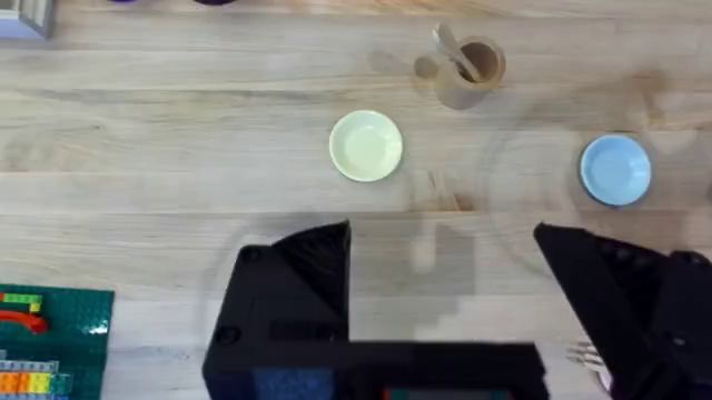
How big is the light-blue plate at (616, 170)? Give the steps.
Actual size ~ 8.0 cm
Opposite edges: (615, 135), (615, 206)
Apparent size = 206 - 135 = 71 px
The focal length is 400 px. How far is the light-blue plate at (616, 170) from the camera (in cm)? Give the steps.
Depth = focal length * actual size / apparent size = 400 * 8.0 / 71 = 45.1 cm
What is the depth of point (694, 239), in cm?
45.5
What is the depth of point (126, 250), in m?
0.43
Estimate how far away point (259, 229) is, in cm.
43.6
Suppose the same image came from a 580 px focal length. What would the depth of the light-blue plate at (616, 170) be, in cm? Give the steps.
Depth = focal length * actual size / apparent size = 580 * 8.0 / 71 = 65.4 cm
